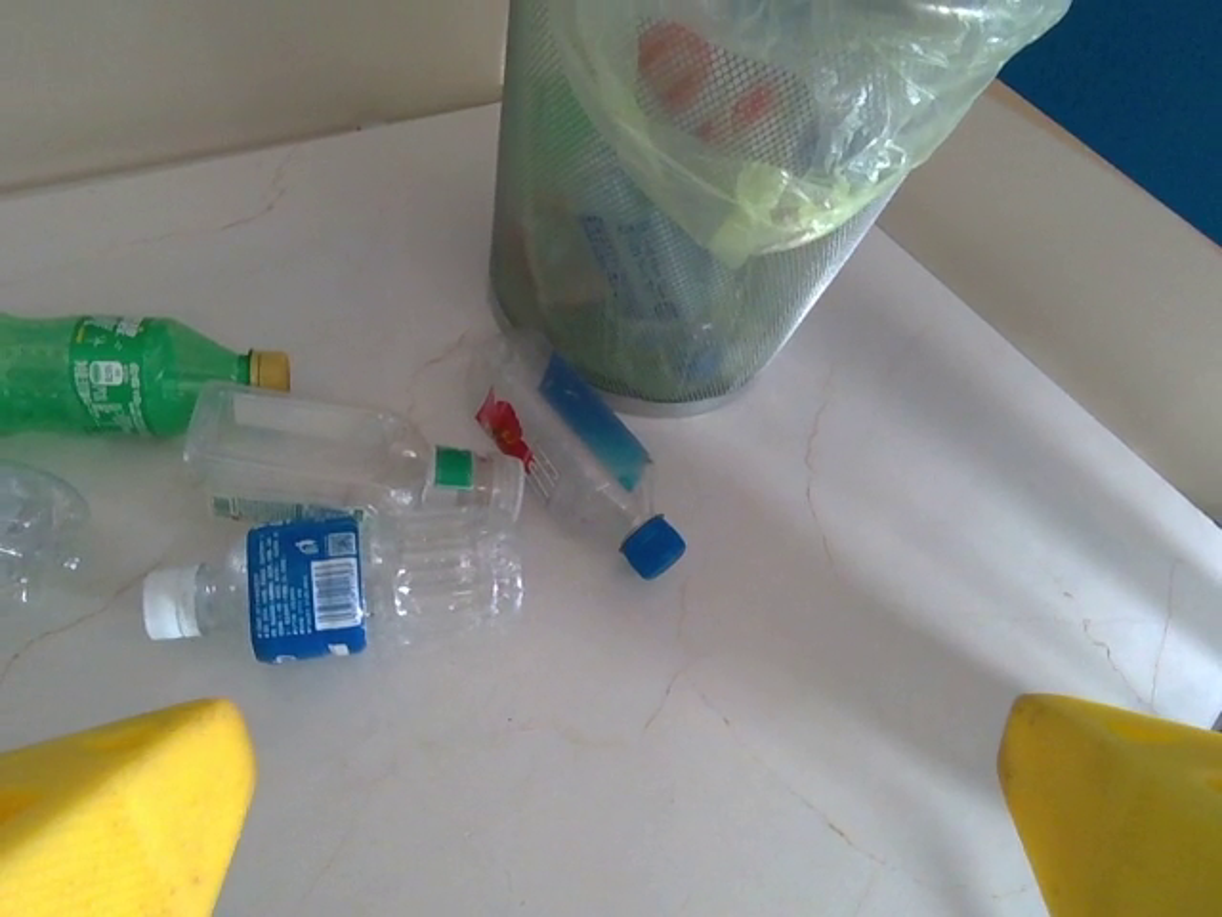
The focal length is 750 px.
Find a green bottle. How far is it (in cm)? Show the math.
Location: (115, 373)
Endpoints: (143, 434), (145, 317)
Apparent size = √((145 − 143)² + (434 − 317)²) = 117 px
Actual size ≈ 5.8 cm
Depth = focal length × actual size / apparent size = 750 × 5.8 / 117 = 37.2 cm
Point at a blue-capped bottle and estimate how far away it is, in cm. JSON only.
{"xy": [583, 469], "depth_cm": 41.4}
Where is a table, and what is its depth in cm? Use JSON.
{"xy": [917, 633], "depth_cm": 45.3}
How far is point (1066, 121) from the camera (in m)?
0.615
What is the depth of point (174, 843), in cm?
8.0
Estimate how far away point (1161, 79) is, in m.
0.558
